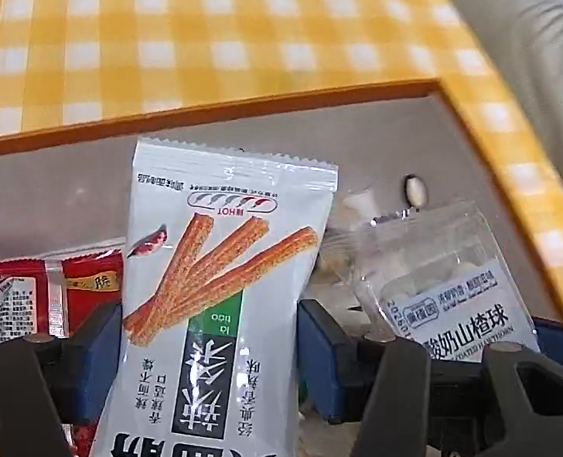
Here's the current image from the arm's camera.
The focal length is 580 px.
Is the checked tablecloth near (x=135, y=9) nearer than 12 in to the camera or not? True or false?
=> False.
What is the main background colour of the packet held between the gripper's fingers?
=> White
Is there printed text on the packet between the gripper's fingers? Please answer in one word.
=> Yes
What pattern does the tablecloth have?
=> Checked
